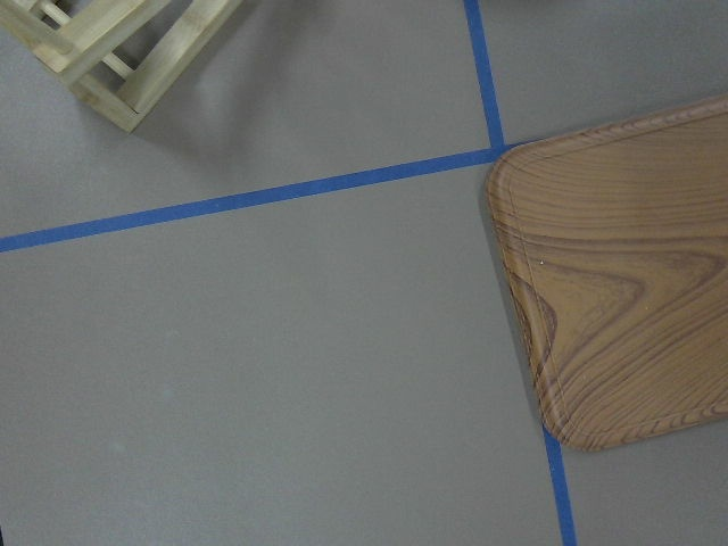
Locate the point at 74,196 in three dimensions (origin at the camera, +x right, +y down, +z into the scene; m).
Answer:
(-0.207, -0.057, 0.377)

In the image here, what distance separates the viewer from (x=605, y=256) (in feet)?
1.19

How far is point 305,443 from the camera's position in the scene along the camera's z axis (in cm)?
37.5

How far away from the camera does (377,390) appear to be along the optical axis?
375 millimetres

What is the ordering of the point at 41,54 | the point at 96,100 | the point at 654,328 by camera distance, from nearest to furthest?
the point at 41,54 → the point at 96,100 → the point at 654,328

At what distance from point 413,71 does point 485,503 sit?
31.1cm

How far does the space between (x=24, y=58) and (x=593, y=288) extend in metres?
0.43

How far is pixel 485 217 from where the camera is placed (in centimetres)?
37.6

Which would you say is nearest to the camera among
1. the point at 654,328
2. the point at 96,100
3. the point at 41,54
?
the point at 41,54

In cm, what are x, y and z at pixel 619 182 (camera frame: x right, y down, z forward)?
(17.5, -6.4, 36.4)

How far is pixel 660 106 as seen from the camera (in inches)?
14.78

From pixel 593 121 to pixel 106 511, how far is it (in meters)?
0.44

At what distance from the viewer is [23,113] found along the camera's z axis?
37.7cm

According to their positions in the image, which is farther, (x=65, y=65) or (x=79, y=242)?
(x=79, y=242)

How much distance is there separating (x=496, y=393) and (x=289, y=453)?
0.15 metres

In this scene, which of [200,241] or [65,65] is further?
[200,241]

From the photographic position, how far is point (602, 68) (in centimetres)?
37.6

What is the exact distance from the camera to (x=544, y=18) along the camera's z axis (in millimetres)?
377

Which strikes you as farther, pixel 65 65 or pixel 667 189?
pixel 667 189

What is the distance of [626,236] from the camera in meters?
0.36

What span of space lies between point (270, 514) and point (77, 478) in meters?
0.14

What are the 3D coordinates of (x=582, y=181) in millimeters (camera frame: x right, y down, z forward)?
(150, -65, 364)

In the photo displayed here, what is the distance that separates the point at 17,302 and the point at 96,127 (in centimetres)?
13.6
